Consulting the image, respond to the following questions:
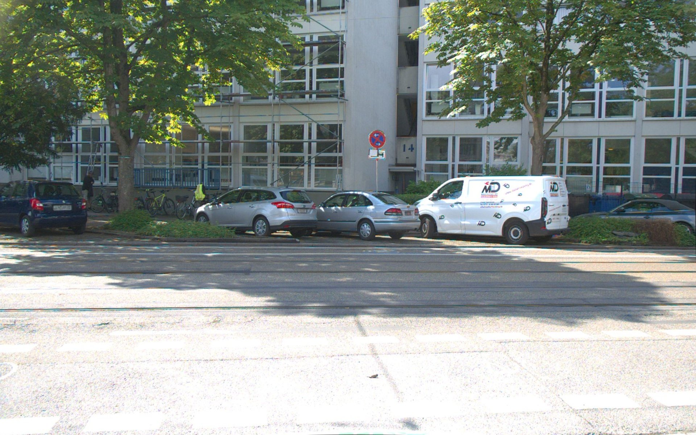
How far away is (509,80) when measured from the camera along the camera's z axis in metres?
18.9

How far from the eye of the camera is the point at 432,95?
108ft

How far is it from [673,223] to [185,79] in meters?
16.1

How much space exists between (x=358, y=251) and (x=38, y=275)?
7.21 m

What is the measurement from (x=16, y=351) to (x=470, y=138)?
30.6 metres

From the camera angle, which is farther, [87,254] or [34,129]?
[34,129]

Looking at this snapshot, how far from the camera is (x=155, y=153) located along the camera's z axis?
28.9 meters

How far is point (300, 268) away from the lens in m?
10.8

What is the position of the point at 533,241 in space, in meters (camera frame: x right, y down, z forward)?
(5.63, 0.81, 18.33)

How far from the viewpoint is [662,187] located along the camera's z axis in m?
29.7

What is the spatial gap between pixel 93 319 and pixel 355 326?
2.99 meters

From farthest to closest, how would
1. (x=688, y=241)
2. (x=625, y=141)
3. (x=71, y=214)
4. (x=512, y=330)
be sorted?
(x=625, y=141), (x=688, y=241), (x=71, y=214), (x=512, y=330)

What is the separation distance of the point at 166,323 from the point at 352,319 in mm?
2120

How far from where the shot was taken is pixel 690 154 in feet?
104

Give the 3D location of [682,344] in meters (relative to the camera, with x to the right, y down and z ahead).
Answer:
(3.39, 1.28, 6.04)

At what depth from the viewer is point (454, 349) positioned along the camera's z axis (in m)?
5.70

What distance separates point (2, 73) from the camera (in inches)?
662

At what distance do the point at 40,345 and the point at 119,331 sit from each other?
0.79 m

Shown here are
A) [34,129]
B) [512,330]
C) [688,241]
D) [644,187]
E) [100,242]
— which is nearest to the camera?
[512,330]

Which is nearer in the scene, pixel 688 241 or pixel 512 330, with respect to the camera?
pixel 512 330

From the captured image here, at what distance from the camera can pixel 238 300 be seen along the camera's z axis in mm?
7773

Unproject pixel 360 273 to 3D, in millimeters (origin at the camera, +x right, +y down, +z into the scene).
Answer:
(113, 1007, 10415)

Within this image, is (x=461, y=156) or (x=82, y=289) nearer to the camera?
(x=82, y=289)
